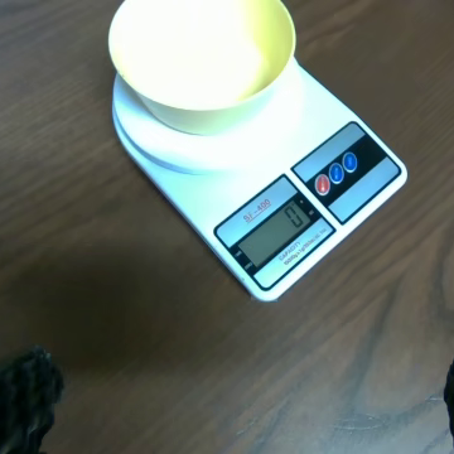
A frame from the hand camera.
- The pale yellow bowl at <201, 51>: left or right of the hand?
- Left
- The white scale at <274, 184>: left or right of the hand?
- Right
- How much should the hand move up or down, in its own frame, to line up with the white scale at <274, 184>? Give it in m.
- Down: 0.029 meters
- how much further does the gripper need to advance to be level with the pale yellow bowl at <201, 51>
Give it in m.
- 0.255 meters
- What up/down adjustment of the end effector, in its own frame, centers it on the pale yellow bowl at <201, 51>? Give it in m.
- Up: 0.057 meters
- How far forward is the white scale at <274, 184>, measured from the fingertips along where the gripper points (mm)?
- 204 millimeters
